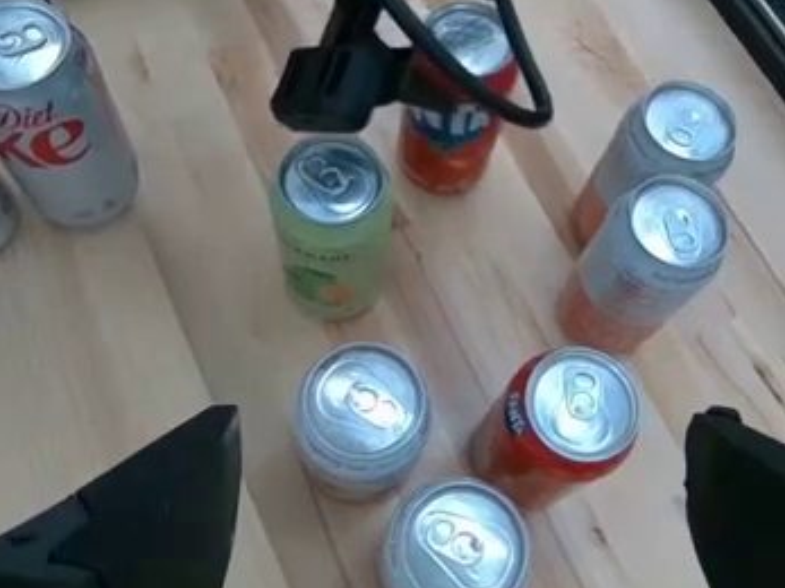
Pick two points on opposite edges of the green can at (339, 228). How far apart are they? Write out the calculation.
Physical size: about 6.3 cm
Endpoints: (274, 228), (392, 228)
Size in the image = 392 - 274 = 118 px
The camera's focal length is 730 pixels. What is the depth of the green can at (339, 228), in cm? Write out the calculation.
Depth = focal length * physical size / size in the image = 730 * 6.3 / 118 = 39.0 cm
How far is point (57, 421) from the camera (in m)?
0.39
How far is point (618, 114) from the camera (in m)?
0.56
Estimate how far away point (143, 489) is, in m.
0.07
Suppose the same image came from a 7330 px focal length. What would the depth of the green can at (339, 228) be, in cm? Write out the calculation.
Depth = focal length * physical size / size in the image = 7330 * 6.3 / 118 = 391.3 cm
